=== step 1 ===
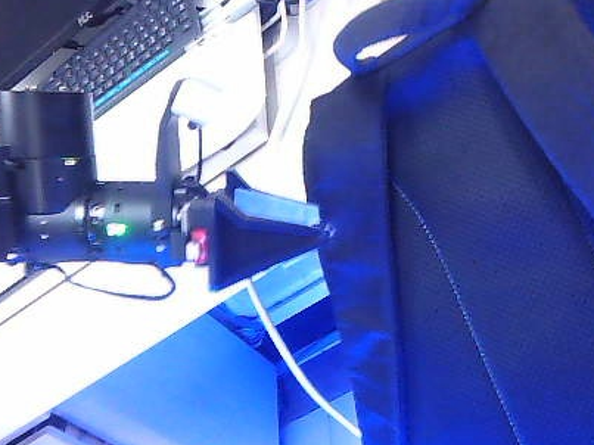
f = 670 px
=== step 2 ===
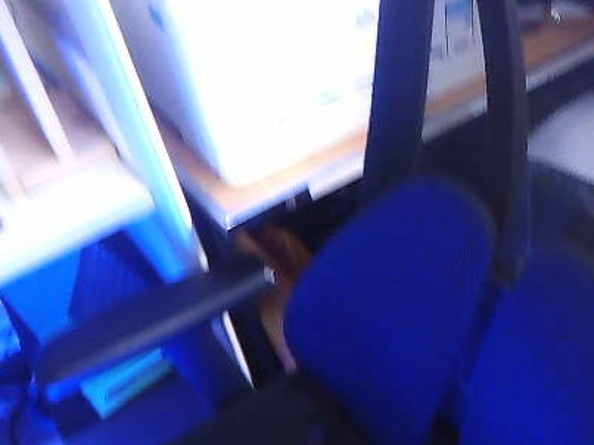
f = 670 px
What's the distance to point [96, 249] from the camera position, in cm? 110 cm
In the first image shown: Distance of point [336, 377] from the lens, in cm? 148 cm
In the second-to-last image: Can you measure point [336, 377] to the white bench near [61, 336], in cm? 83 cm
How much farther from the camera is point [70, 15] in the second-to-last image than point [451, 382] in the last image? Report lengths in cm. 37 cm
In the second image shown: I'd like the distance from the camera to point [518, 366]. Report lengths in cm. 49 cm
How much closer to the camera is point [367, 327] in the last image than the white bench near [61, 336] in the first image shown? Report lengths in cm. 10 cm
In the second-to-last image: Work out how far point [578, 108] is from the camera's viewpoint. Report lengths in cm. 37 cm
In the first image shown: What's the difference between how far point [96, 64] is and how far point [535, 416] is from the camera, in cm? 65 cm
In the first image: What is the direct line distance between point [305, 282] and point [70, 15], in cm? 73 cm
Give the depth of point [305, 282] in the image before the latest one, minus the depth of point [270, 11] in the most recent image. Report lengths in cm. 74 cm
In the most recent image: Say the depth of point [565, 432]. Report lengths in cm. 46 cm
